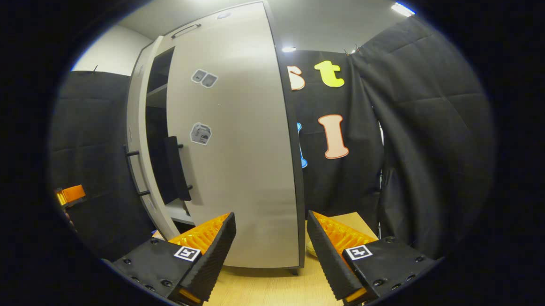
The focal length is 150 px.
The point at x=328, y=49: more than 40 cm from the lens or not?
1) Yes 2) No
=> 1
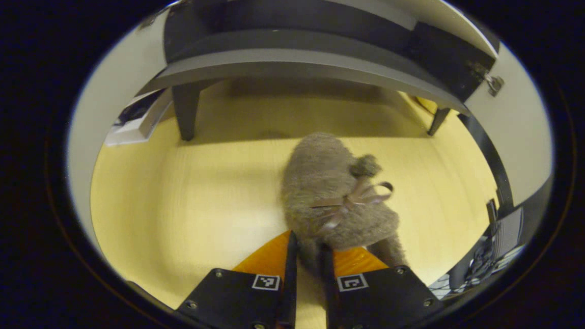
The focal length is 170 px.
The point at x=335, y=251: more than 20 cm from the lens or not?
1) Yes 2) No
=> 2
